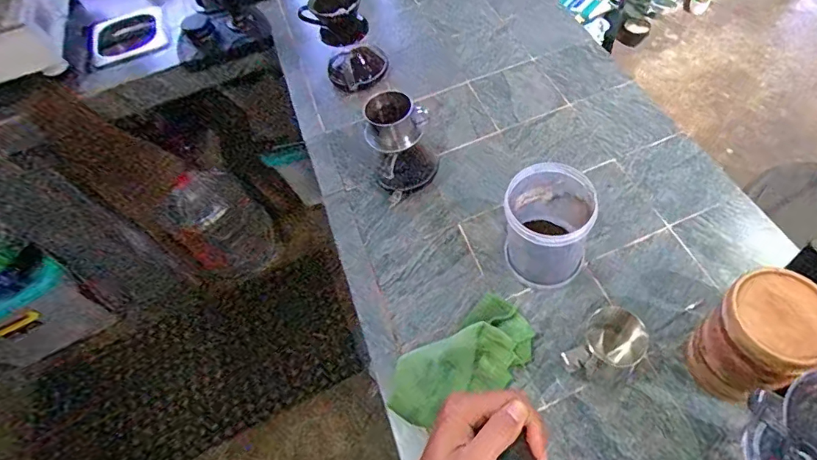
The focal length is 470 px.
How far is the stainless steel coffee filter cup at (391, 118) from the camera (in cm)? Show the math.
Edges: (363, 116), (427, 116)
Actual size ≈ 9.9 cm
Size in pixels = 427 - 363 = 64 px
Depth = focal length × actual size / size in pixels = 470 × 9.9 / 64 = 72.7 cm
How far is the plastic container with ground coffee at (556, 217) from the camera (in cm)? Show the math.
Edges: (550, 162), (550, 287)
Actual size ≈ 17.5 cm
Size in pixels = 287 - 162 = 125 px
Depth = focal length × actual size / size in pixels = 470 × 17.5 / 125 = 65.8 cm
